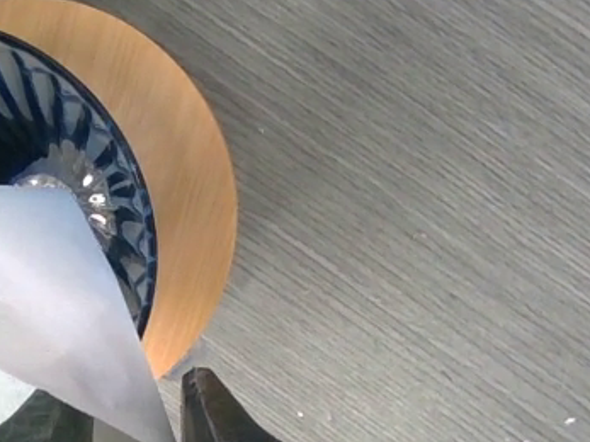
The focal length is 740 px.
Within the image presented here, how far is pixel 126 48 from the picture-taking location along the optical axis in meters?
0.20

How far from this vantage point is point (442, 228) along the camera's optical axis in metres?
0.30

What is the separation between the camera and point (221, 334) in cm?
30.0

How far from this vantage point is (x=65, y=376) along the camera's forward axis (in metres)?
0.12

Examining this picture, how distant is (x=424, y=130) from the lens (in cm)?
29.3

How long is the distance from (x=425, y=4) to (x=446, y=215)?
0.253ft

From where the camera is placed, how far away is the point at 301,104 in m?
0.29

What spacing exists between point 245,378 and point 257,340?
0.055ft

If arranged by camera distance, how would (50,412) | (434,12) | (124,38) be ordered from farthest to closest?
(434,12)
(124,38)
(50,412)

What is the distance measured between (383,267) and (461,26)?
9.2cm

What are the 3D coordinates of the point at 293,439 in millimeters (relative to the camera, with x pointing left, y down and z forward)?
(1, 91, 305)

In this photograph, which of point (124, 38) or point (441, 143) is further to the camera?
point (441, 143)

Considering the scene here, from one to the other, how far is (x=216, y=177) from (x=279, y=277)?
0.348 feet

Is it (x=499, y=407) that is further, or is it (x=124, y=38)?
(x=499, y=407)

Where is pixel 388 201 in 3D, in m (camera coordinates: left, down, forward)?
(-0.034, -0.007, 0.296)

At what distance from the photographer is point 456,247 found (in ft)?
0.98

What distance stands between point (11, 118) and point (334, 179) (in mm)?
143

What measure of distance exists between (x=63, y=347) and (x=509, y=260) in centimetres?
21.1

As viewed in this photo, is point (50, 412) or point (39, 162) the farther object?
point (39, 162)

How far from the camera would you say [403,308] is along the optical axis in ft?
0.98

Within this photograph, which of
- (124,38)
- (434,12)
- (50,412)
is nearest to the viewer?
(50,412)

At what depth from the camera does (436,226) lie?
29.7cm

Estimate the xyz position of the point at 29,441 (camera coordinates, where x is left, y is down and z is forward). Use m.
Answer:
(0.036, 0.030, 0.093)
